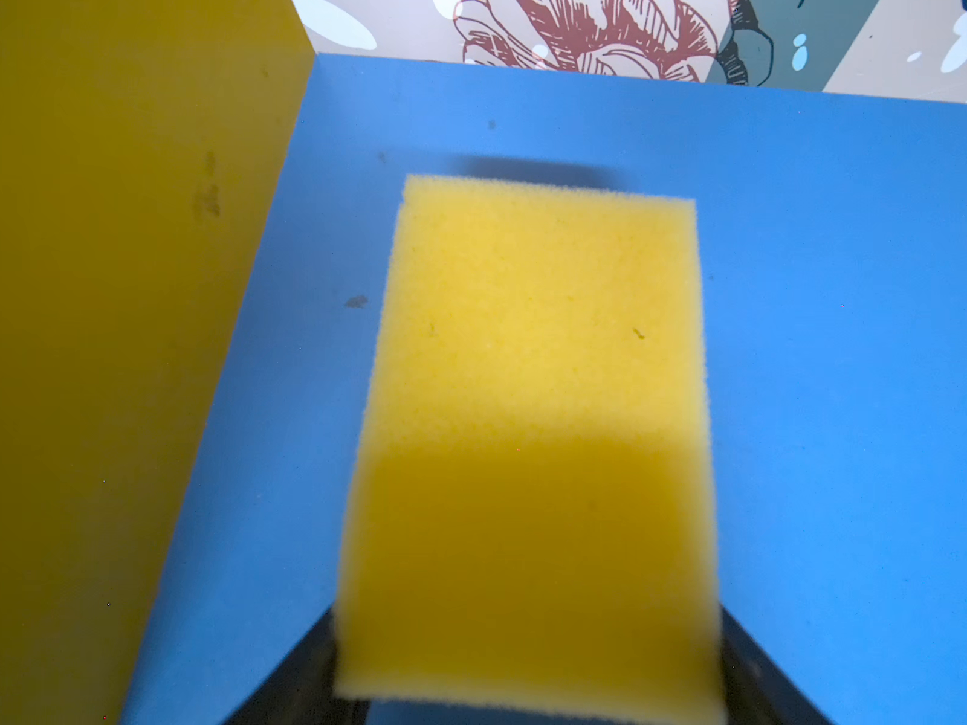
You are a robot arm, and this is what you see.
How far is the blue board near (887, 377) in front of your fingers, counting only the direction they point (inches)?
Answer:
1.5 inches
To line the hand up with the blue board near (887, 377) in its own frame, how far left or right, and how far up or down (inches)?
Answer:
4.2 inches to the right / 1.2 inches up
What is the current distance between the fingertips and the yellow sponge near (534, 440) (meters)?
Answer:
0.039 meters
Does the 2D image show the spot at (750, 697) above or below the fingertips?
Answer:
below
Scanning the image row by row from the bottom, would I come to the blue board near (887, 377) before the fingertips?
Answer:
no
